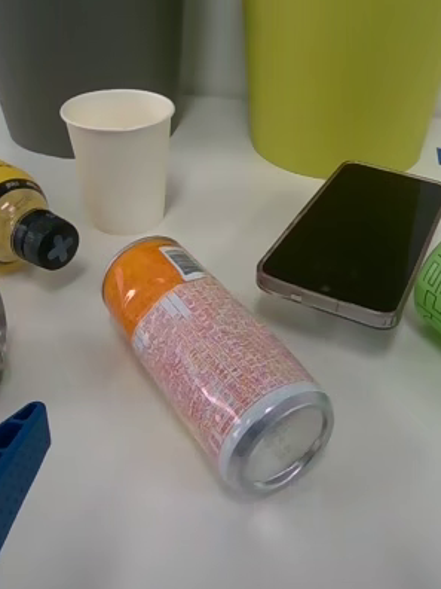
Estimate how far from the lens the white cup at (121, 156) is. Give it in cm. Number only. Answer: 35.9
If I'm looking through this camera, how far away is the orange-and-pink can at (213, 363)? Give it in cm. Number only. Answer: 24.3
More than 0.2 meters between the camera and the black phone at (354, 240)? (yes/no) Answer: yes
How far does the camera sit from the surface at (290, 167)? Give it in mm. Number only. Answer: 484
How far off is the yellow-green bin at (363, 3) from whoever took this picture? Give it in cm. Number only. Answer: 37.6
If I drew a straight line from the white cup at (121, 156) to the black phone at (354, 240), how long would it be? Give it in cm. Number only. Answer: 15.1
